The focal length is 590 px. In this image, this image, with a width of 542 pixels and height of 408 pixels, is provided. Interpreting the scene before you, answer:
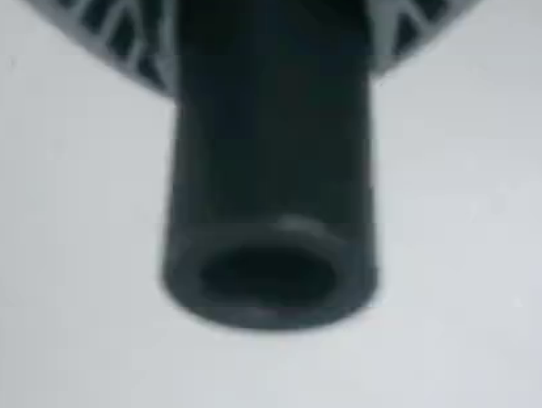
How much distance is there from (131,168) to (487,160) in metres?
0.182

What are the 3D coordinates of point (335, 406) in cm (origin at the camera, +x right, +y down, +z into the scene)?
(3.2, 10.1, 31.0)

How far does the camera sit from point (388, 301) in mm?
313

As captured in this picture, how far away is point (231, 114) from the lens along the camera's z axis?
0.296ft

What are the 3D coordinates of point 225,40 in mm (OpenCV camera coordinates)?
(-7, -27, 95)

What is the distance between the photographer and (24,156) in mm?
274

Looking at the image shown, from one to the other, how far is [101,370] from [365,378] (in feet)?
0.433

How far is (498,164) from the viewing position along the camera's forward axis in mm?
321

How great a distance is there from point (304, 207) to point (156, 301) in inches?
8.64

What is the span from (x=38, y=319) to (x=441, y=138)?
8.67 inches

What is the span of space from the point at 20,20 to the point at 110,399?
0.188 m

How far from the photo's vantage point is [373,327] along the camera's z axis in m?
0.313

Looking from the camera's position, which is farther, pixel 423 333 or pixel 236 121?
pixel 423 333

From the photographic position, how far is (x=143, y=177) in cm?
28.6

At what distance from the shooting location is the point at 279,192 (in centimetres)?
8.5

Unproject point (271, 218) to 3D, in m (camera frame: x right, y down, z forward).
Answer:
(0.000, 0.002, 0.084)

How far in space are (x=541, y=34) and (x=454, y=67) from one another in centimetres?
5.0

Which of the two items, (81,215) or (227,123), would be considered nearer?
(227,123)

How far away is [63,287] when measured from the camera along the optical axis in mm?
281

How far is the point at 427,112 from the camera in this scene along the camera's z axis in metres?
0.312

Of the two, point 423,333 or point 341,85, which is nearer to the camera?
point 341,85
